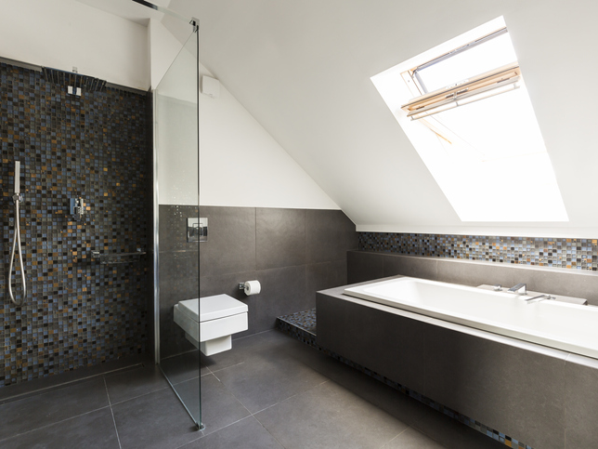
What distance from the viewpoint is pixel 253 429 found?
187 centimetres

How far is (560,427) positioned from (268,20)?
276 cm

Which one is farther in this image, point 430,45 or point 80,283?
point 80,283

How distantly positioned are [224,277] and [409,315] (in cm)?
176

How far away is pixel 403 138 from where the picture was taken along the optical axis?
254 cm

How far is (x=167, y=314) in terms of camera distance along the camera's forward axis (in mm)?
2384

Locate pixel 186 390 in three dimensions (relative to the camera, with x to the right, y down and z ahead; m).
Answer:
(-0.70, 1.03, 2.10)

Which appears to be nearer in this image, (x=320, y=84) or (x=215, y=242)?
(x=320, y=84)

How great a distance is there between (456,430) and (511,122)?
6.86 ft

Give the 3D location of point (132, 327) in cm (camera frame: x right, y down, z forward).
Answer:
(-139, 86, 284)

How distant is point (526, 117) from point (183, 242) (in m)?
2.51

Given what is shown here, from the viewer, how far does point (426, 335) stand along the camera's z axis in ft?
6.41

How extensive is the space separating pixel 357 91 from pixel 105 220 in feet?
7.20

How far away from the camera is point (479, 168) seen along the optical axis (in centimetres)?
285

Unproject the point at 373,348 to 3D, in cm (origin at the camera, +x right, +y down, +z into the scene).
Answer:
(51, 84, 228)

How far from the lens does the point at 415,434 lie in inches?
69.6

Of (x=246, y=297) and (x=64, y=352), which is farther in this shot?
(x=246, y=297)

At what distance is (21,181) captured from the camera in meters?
2.39

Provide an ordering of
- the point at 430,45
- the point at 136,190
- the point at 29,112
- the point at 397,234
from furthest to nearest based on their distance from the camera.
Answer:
1. the point at 397,234
2. the point at 136,190
3. the point at 29,112
4. the point at 430,45

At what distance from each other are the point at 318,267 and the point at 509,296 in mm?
1952

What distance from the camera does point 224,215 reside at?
3156 mm

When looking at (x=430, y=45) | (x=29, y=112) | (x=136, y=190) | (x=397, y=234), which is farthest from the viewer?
(x=397, y=234)

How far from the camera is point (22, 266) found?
2.32 meters
